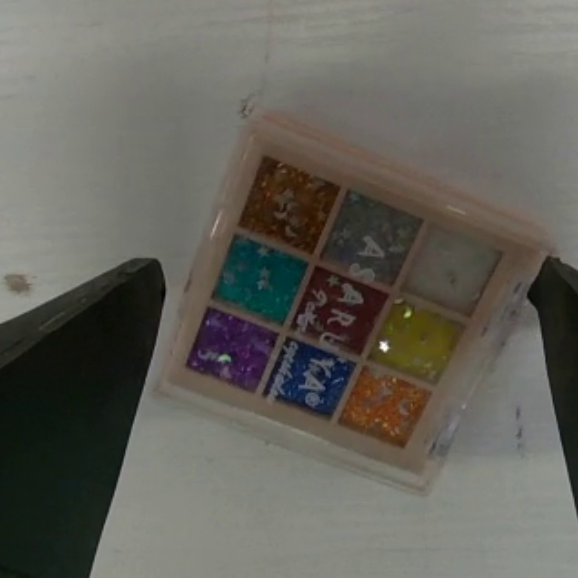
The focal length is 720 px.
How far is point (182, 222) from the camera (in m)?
0.163
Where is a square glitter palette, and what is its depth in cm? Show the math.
Location: (355, 289)
Edge pixels: (202, 245), (487, 366)
Size in the image = √((487 - 202)² + (366 - 245)²) = 310 px
Real size ≈ 7.1 cm
Depth = focal length · real size / size in the image = 720 · 7.1 / 310 = 16.5 cm
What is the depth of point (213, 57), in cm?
15.1
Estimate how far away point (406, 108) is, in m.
0.151
